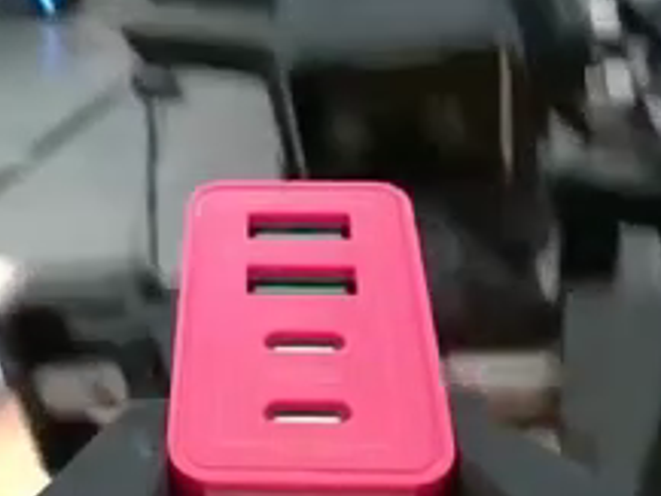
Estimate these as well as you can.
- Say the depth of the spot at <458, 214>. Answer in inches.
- Approximately 8.4 inches.
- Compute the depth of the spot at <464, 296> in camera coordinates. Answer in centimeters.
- About 20.9 centimeters from the camera.
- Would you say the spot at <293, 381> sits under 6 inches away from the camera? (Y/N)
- Y
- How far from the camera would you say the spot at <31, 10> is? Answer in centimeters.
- Estimated at 547.3 centimeters.
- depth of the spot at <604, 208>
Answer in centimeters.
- It's roughly 80.4 centimeters from the lens.
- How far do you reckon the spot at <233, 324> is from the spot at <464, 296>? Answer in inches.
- Roughly 4.4 inches in a straight line.
